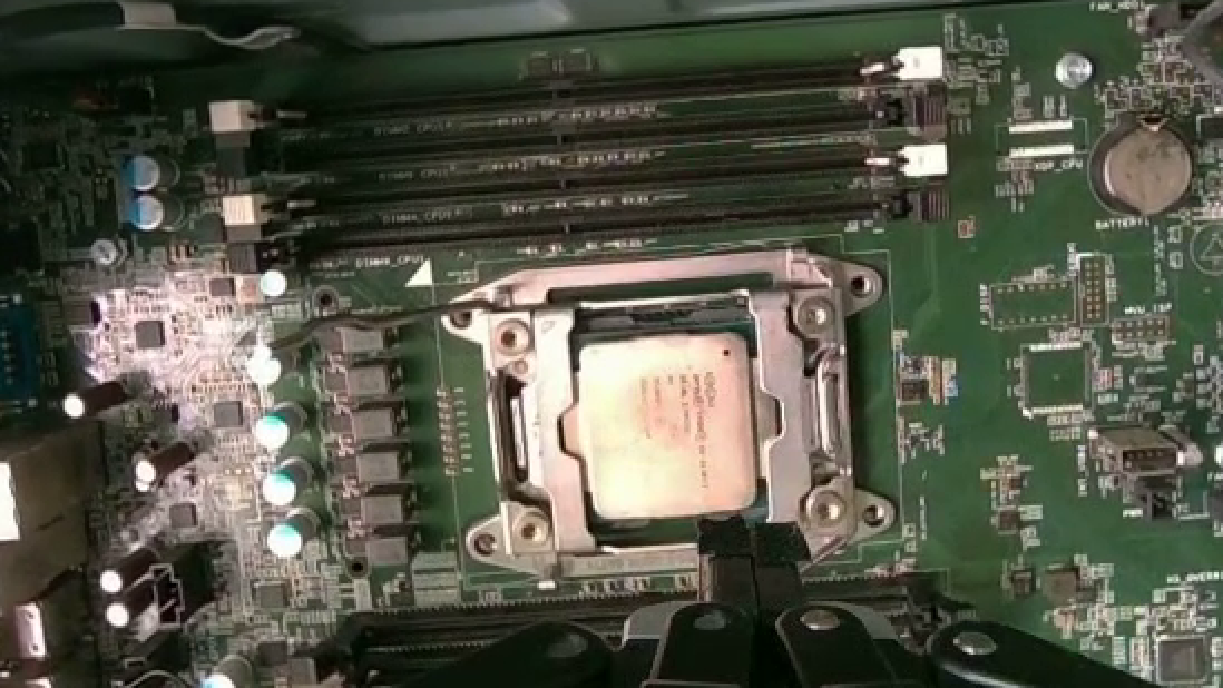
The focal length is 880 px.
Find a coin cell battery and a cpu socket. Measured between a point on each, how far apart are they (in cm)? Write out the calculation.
Coin cell battery: pixel (1137, 168), depth ~ 19.9 cm
Cpu socket: pixel (811, 319), depth ~ 20.2 cm
Offset across the image ~ 8.2 cm
Depth offset = 20.2 - 19.9 = 0.3 cm
Total distance = sqrt(offset across the image**2 + depth offset**2) = sqrt(8.2**2 + 0.3**2) = 8.2 cm
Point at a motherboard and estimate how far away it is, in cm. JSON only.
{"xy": [1030, 430], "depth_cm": 21.1}
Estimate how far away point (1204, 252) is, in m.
0.207
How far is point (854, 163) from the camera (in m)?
0.201
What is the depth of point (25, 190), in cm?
20.4
